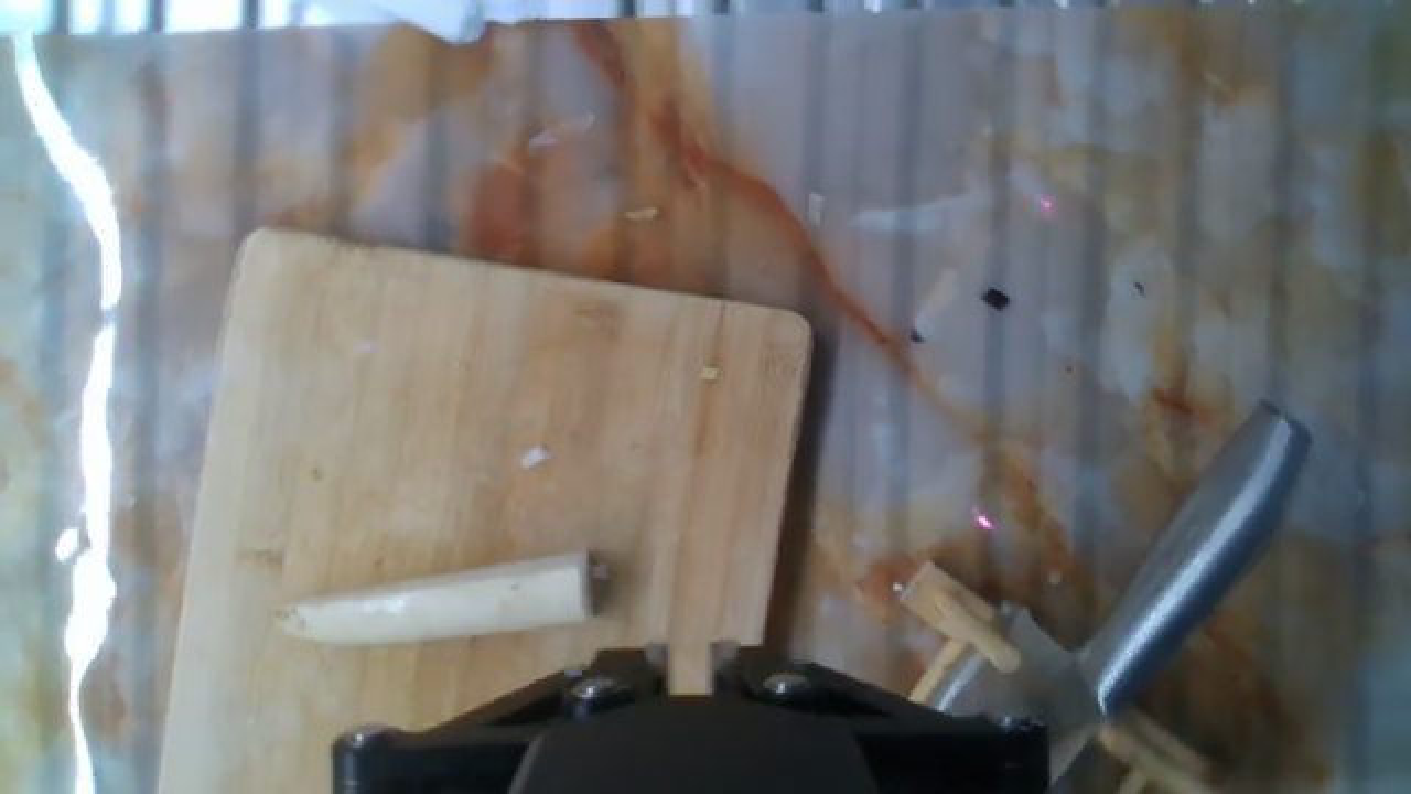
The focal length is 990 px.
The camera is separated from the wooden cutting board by 40.7 centimeters.
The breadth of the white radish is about 2.4 centimeters.
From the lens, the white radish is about 38.1 centimeters away.
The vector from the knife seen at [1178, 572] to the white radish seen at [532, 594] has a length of 22.9 centimeters.
